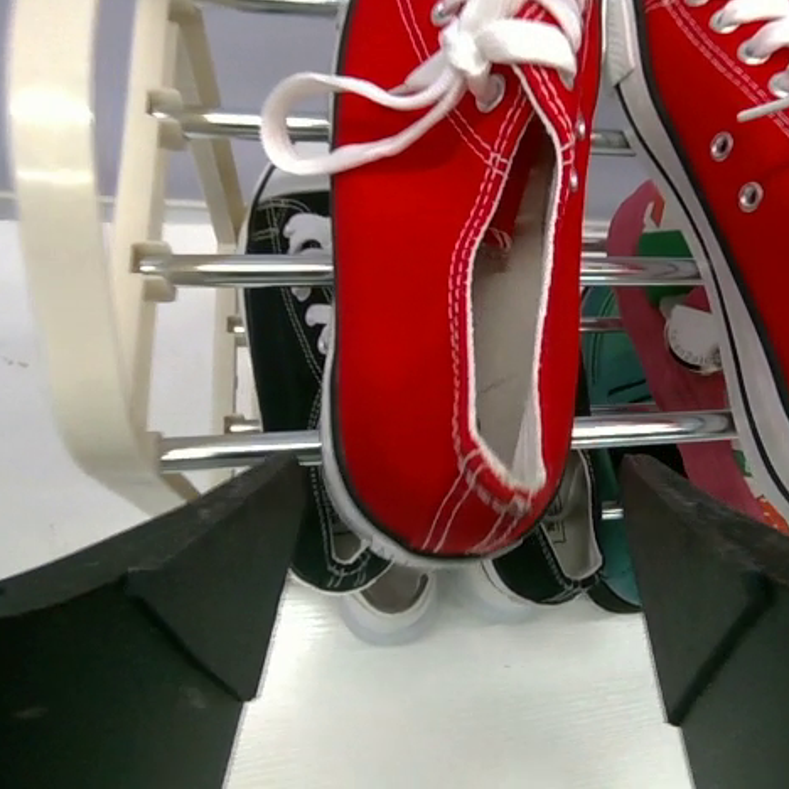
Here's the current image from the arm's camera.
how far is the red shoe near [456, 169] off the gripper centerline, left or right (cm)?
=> Left: 0.1 cm.
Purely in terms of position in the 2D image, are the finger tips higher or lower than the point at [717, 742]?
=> Higher.
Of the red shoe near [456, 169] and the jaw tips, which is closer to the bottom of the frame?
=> The jaw tips.
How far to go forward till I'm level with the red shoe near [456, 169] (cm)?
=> 6.3 cm.
